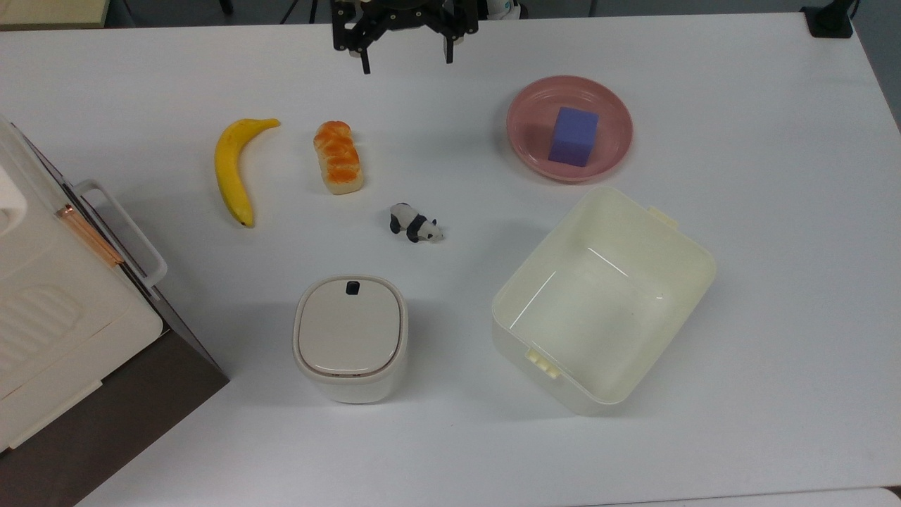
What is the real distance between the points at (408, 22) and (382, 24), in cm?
2.8
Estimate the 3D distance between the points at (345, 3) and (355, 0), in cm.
1.1
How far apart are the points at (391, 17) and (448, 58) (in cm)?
10.4
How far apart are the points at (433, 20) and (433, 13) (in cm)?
0.7
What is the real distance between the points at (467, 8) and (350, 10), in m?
0.115
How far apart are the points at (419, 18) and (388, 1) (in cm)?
5.3
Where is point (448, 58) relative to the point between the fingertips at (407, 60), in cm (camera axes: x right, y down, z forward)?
4.6, -0.2, -0.4
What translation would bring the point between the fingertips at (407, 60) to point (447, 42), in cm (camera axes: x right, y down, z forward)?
4.5, -1.0, -3.0
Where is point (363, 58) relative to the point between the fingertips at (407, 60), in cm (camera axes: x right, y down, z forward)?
-4.4, 0.7, -3.3
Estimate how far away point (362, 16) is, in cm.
64.2
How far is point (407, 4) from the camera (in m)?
0.573
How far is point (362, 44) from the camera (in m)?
0.644
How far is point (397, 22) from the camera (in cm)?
61.6
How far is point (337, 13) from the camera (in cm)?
60.0
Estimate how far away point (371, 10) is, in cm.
60.7
